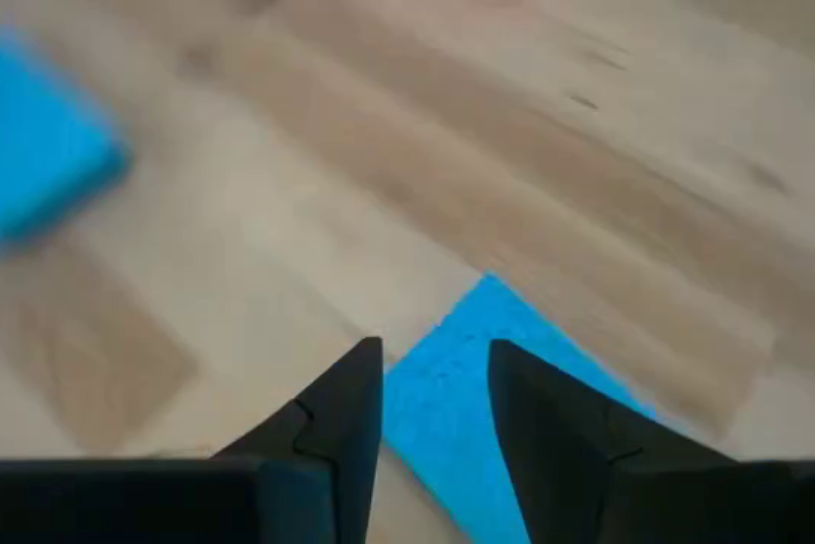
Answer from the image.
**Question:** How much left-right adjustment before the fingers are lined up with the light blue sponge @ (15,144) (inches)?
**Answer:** Left: 6.8 inches.

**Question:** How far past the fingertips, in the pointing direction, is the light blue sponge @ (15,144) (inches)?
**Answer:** Around 4.7 inches.

